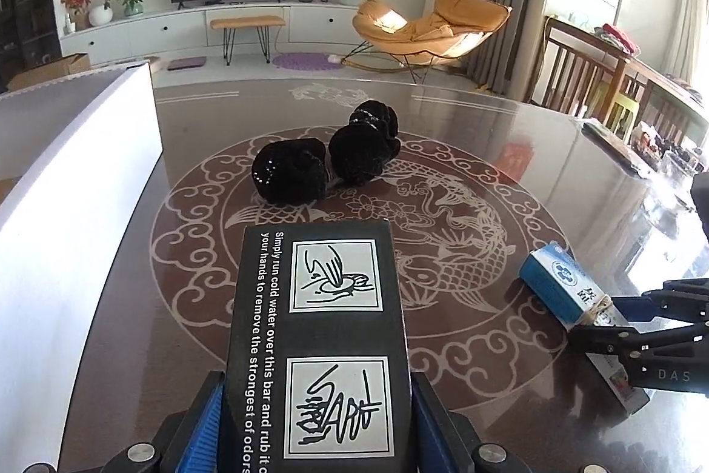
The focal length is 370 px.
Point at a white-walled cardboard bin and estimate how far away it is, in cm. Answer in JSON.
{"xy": [38, 241], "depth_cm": 14.4}
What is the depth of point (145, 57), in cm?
214.0
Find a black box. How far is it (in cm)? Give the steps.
Location: (316, 349)
Opposite edges: (226, 362), (408, 362)
Span in pixels = 408 - 226 = 182 px
True span ≈ 5.0 cm
Depth = focal length × true span / span in pixels = 370 × 5.0 / 182 = 10.2 cm
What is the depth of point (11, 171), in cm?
30.3
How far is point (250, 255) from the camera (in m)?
0.118
